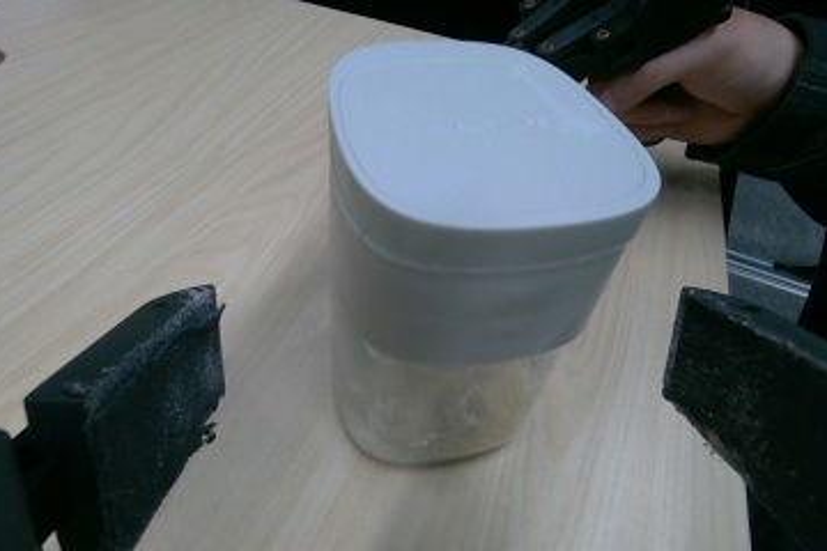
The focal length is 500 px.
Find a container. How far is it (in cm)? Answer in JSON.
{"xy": [495, 180], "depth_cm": 10.7}
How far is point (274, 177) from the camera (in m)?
0.290
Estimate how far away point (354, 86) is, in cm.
13.1
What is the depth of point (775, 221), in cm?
137.5
